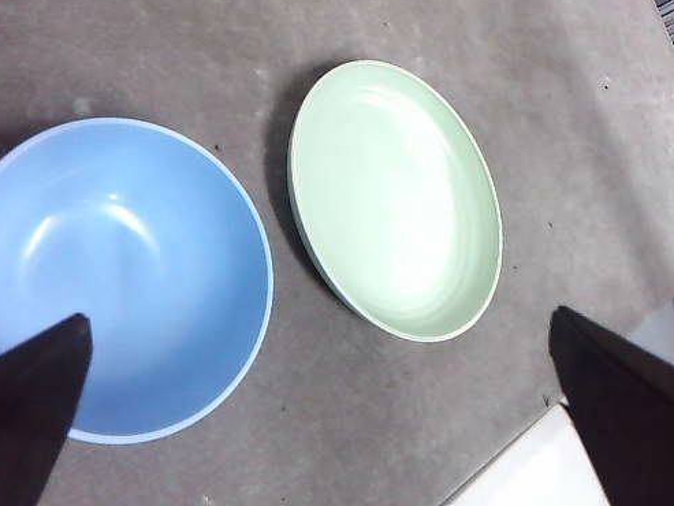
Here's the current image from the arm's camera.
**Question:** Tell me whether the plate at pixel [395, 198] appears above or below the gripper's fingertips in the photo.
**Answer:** In the photo, the plate at pixel [395, 198] is above the gripper's fingertips.

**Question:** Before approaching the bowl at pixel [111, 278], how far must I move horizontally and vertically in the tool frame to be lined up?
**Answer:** The in-plane displacement from the gripper axis to the bowl at pixel [111, 278] amounts to 10.5 centimeters to the left and 8.1 centimeters down.

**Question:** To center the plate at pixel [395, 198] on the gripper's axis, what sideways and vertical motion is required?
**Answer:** Aligning the claw with the plate at pixel [395, 198] in the tool frame takes 5.2 centimeters to the right and 10.1 centimeters down.

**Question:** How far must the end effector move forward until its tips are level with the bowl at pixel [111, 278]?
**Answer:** The approach-axis offset between the TCP and the bowl is 16.3 centimeters.

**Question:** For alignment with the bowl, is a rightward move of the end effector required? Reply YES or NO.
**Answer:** NO.

